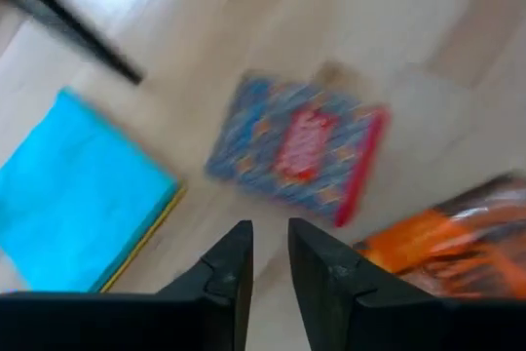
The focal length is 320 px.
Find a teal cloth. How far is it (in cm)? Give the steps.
Location: (71, 219)
Edges: (19, 272), (126, 137)
Apparent size = sqrt((126 - 19)**2 + (272 - 137)**2) = 172 px
Real size ~ 12.5 cm
Distance = focal length * real size / apparent size = 320 * 12.5 / 172 = 23.3 cm
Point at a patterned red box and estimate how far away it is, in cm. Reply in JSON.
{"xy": [299, 161], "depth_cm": 16.0}
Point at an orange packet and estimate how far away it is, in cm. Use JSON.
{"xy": [450, 245], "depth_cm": 16.5}
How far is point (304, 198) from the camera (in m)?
0.157
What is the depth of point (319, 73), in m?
0.213
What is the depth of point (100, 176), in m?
0.221
